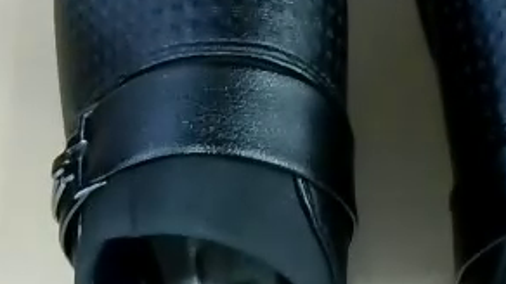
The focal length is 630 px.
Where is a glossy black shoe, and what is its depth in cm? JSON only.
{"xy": [207, 186], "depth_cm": 12.6}
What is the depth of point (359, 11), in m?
0.204
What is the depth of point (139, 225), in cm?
12.5
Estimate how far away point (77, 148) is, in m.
0.151
